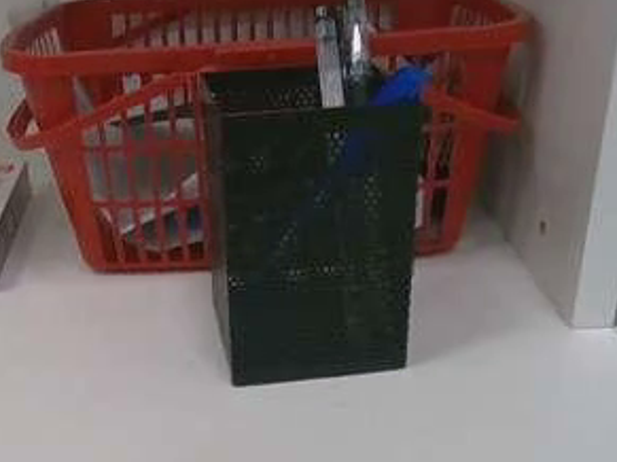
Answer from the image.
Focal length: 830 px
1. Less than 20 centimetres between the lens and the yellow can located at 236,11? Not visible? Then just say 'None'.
None
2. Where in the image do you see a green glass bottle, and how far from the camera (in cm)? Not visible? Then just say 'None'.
None
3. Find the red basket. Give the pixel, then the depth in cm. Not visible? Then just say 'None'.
83,79, 37.0 centimetres
